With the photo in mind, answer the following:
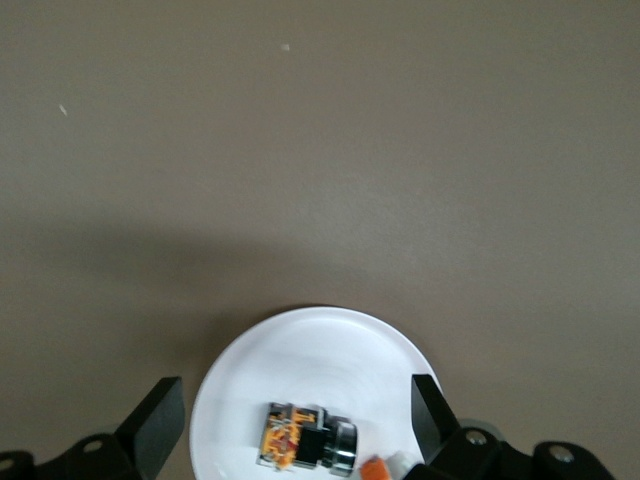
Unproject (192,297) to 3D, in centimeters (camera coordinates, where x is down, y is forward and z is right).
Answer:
(4.2, 28.7, -9.6)

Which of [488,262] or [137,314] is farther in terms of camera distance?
[488,262]

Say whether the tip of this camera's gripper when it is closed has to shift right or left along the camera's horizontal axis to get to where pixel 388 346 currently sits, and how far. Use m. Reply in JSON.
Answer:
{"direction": "right", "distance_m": 0.061}

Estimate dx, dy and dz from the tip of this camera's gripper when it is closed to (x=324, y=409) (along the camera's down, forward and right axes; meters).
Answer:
(0.065, 0.122, 0.012)

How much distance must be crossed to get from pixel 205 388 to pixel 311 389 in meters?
0.077

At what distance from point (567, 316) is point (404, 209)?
16.1 centimetres

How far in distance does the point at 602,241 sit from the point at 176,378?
13.16 inches

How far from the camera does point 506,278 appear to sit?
0.307 metres

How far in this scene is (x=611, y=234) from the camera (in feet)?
1.030

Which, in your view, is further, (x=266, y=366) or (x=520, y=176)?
(x=520, y=176)

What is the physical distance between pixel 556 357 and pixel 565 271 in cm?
7.0

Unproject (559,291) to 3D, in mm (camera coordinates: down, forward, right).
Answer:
(40, 311, 192)

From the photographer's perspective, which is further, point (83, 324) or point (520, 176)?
point (520, 176)

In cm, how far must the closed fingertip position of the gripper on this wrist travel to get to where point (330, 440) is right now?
13.0

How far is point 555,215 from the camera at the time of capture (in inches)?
12.20

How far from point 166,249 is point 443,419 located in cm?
23.3

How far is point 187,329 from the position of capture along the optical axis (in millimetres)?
287

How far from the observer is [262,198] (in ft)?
0.955

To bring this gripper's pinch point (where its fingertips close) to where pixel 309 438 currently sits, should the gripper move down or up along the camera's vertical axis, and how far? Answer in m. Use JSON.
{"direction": "down", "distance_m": 0.075}

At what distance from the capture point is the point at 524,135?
1.009 ft

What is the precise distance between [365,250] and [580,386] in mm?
210

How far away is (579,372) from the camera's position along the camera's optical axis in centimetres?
31.2

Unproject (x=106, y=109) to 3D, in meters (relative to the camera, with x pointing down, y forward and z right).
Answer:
(-0.097, 0.281, -0.158)

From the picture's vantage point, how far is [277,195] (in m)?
0.292

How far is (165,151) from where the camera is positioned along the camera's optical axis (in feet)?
0.934
